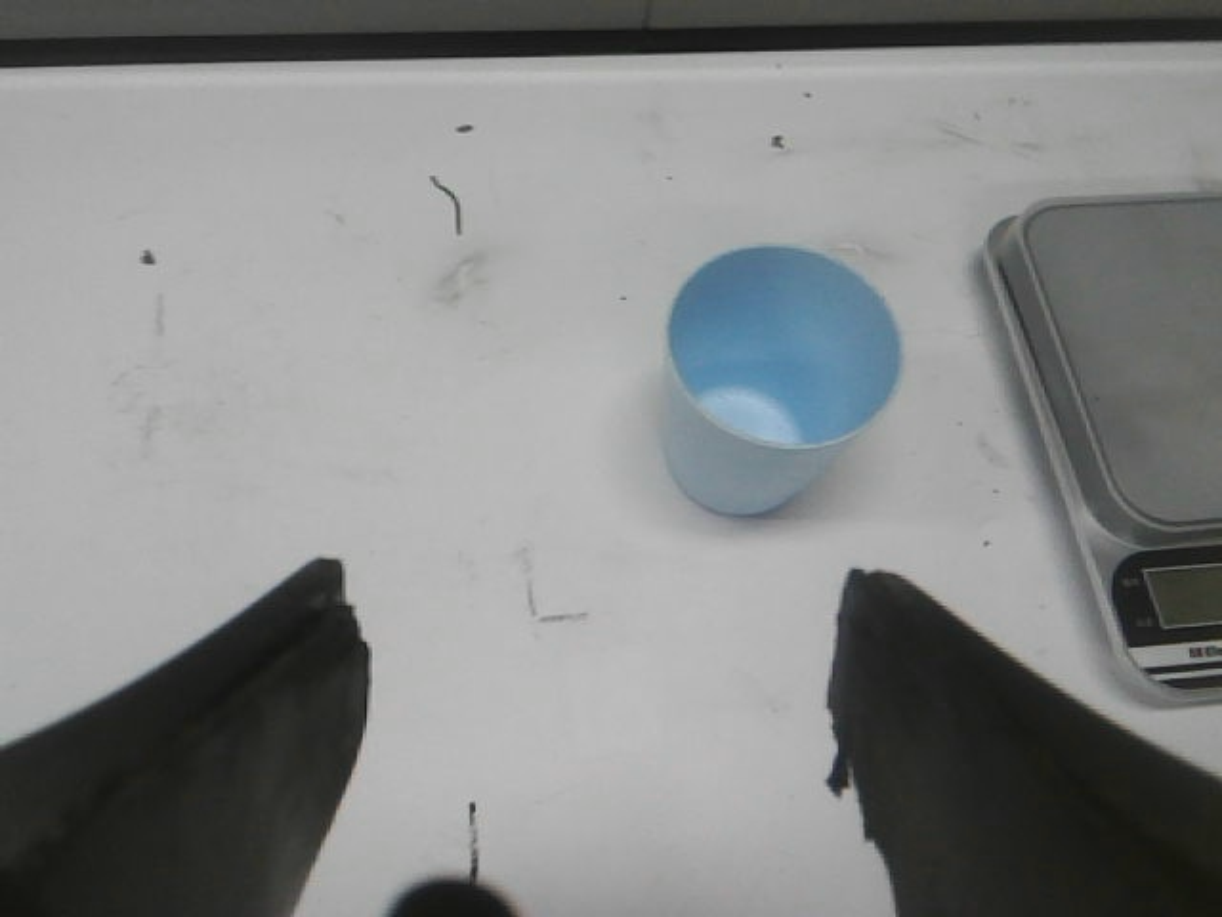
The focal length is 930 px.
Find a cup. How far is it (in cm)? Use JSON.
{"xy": [783, 342], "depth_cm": 35.1}
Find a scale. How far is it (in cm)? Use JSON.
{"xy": [1110, 281], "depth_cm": 36.7}
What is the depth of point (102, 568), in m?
0.328
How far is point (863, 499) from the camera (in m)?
0.362
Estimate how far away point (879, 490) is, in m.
0.364
